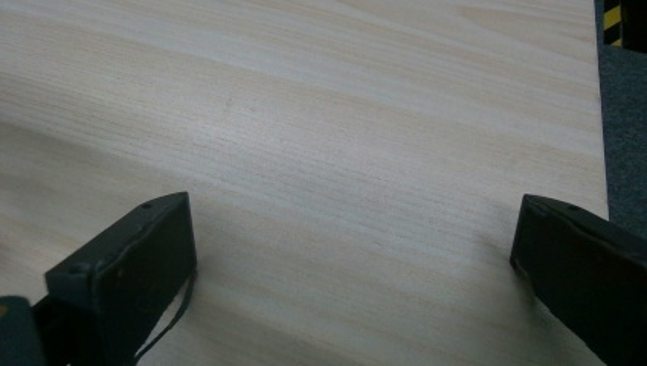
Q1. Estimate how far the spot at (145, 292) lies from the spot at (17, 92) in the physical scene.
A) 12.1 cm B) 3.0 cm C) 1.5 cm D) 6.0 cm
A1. A

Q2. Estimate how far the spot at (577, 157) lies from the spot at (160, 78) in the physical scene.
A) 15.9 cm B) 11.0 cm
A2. A

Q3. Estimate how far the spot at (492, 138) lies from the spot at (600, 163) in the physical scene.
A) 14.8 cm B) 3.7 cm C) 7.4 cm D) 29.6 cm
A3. B

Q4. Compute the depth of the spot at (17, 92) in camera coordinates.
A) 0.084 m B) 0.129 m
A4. B

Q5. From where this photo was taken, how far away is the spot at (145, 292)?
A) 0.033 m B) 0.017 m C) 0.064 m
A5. C

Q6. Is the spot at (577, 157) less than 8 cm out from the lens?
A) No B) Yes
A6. A

